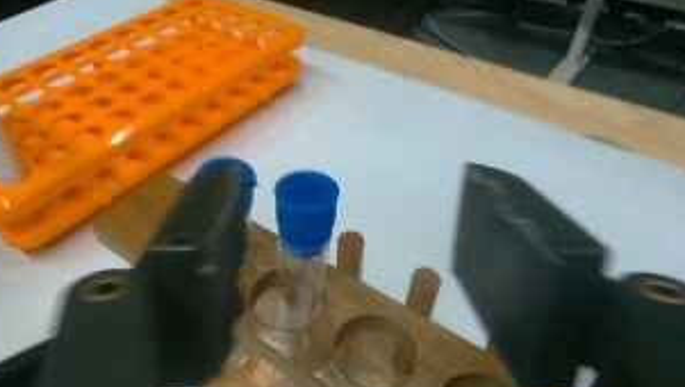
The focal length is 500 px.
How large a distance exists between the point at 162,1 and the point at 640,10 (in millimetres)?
1909

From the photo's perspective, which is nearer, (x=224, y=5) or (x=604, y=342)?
(x=604, y=342)

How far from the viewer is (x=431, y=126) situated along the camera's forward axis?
1.170 feet

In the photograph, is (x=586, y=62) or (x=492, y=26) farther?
(x=492, y=26)

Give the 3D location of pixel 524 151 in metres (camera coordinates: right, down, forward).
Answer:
(0.120, -0.028, 0.338)

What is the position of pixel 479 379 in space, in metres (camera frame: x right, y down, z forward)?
(0.035, 0.048, 0.134)

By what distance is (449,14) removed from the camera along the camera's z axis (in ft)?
6.35

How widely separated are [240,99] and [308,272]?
229mm

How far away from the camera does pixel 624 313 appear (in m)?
0.07

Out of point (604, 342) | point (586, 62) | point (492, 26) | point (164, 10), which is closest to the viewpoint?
point (604, 342)

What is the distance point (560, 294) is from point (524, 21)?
2048 millimetres

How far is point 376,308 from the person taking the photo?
0.480 feet

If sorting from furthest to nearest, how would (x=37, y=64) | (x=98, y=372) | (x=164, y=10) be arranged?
(x=164, y=10) > (x=37, y=64) > (x=98, y=372)

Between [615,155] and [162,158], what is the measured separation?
0.955ft

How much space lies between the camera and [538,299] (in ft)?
0.24

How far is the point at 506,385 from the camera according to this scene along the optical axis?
0.13 metres

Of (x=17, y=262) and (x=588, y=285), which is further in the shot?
(x=17, y=262)

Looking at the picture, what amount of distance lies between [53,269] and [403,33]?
169.5cm

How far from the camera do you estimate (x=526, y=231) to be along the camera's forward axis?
7.6cm

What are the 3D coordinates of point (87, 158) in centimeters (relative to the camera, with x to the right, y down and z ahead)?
(-13.6, -1.9, 25.3)

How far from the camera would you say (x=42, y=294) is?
244 millimetres

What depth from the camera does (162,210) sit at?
17.2 cm

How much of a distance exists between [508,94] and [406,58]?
10.0 centimetres
